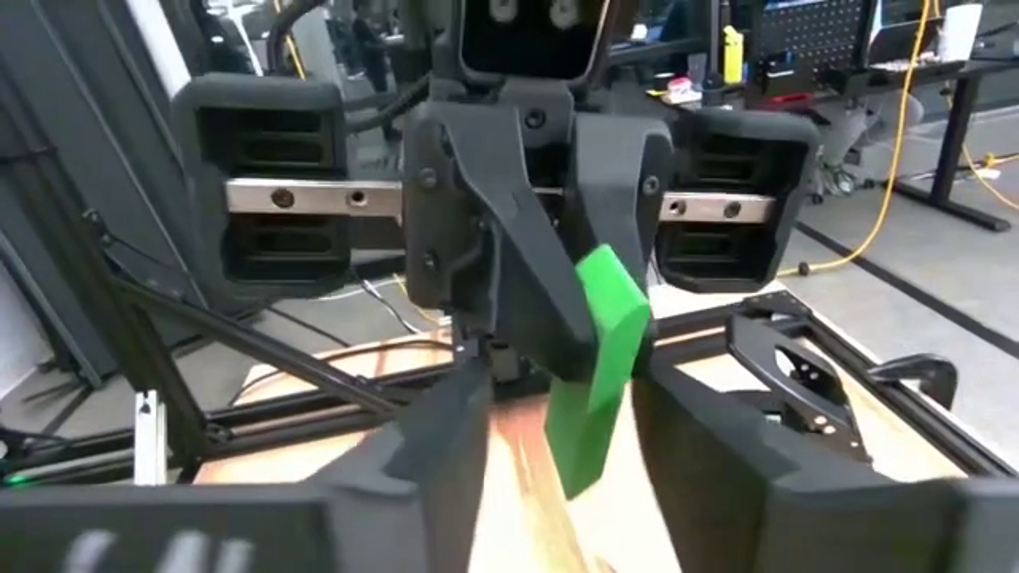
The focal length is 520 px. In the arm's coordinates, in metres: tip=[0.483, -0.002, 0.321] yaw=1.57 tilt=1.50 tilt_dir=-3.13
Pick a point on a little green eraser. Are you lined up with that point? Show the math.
Little green eraser: at (618, 360)
Going straight down, the gripper lands at: (570, 374)
Offset right in the image ≈ 0.010 m
Offset up in the image ≈ -0.002 m
Image right, in the arm's axes = (cos(yaw), sin(yaw)) = (cos(1.57), sin(1.57)) = (0.001, 1.000)
Image up, in the arm's axes = (-sin(yaw), cos(yaw)) = (-1.000, 0.001)
Move = offset right × image right + offset up × image up = 0.010 × (0.001, 1.000) + (-0.002) × (-1.000, 0.001) = (0.002, 0.010) m
Target = tip + move = (0.483, -0.002) + (0.002, 0.010) = (0.485, 0.008) m
Length of the move = √(0.002² + 0.010²) = 0.010 m
Lined up (within 0.02 m)? 0.010 < 0.02, so yes
